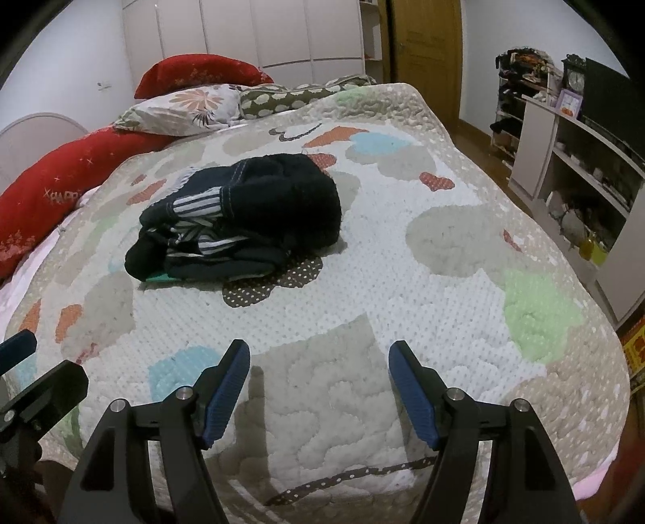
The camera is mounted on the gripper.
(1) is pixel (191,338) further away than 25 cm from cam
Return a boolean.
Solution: false
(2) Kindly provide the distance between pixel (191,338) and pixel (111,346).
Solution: 8.9 cm
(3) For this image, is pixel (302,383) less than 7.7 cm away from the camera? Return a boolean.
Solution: false
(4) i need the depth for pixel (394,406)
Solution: 11.2 cm
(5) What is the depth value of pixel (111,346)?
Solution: 14.9 cm
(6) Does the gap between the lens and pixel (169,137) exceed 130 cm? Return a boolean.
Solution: false
